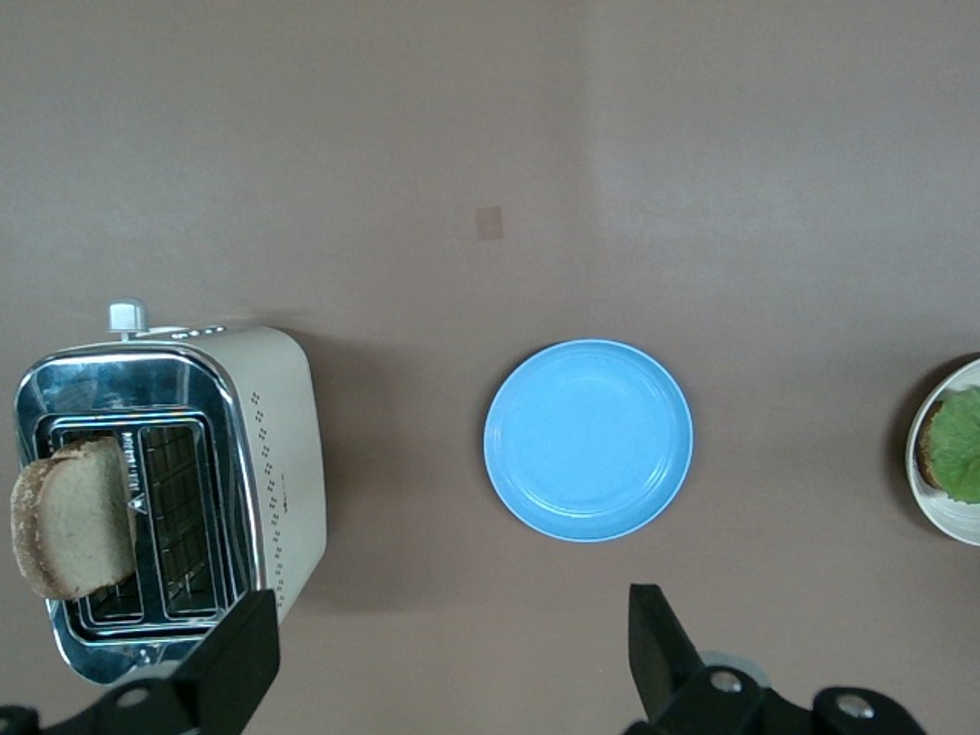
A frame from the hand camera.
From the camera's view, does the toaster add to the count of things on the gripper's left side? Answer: yes
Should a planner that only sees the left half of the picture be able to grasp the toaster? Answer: yes
